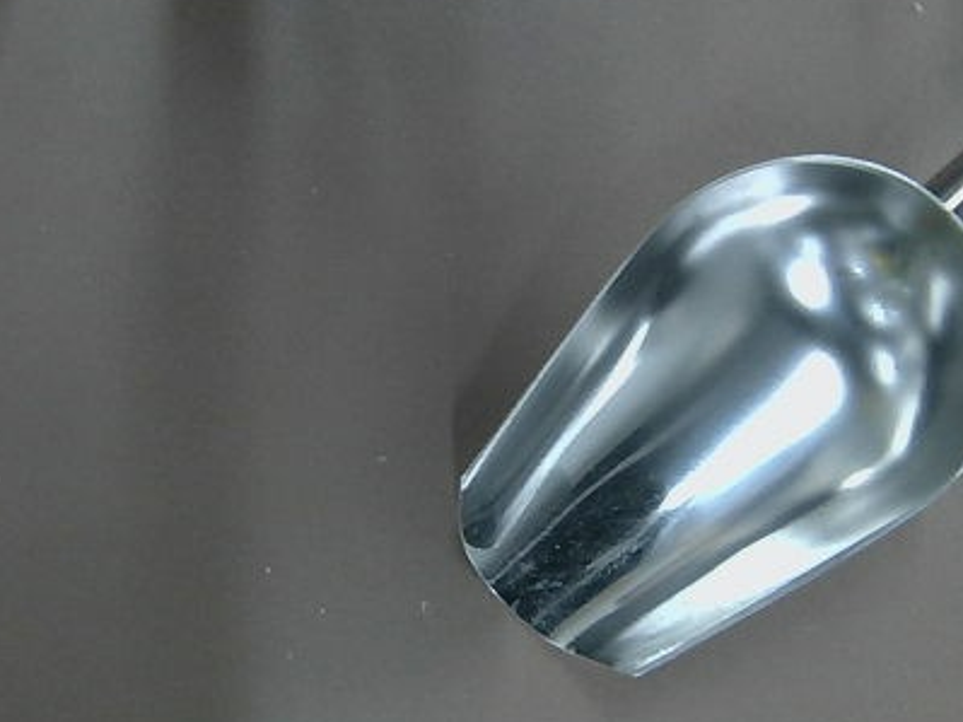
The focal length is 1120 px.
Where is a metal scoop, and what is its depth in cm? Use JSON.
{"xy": [732, 421], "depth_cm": 29.6}
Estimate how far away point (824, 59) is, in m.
0.325
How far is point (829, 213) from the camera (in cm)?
28.5
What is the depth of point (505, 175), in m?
0.318
